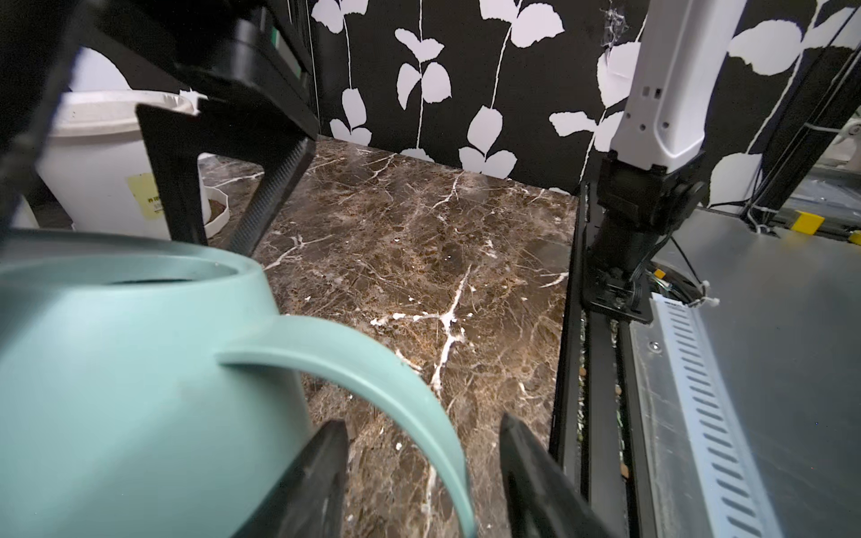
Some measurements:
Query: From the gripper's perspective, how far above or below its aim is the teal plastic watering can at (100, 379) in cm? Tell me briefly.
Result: Roughly 4.0 cm up.
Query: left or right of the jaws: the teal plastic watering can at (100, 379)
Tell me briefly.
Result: Left!
